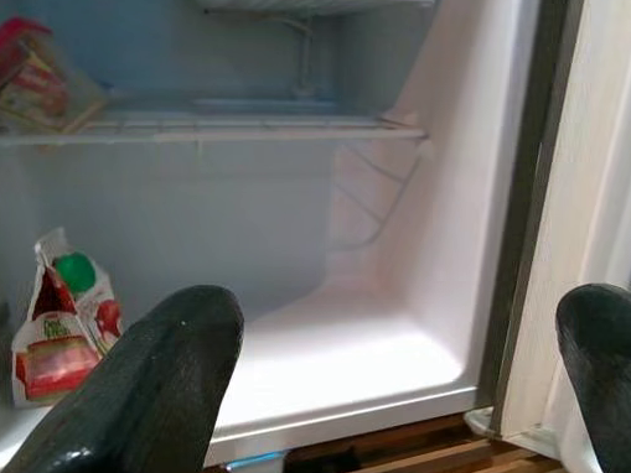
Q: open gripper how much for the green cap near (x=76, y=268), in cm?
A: 2.2 cm
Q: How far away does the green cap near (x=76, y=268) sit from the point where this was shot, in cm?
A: 34.9 cm
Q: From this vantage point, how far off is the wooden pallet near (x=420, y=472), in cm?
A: 35.6 cm
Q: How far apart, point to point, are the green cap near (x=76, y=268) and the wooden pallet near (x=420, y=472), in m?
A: 0.282 m
